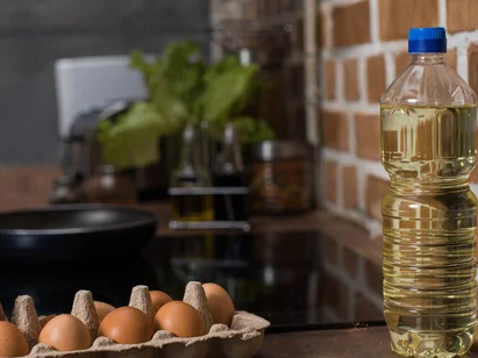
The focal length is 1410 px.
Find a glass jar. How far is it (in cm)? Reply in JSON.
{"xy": [280, 177], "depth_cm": 206.8}
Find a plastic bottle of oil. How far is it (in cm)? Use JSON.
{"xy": [429, 205], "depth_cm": 133.9}
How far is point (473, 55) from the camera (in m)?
1.481
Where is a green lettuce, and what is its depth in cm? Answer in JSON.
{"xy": [182, 104], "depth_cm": 220.2}
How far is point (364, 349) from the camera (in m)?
1.344
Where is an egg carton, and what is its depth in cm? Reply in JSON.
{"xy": [111, 351], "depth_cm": 126.8}
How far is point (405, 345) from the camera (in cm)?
132.8
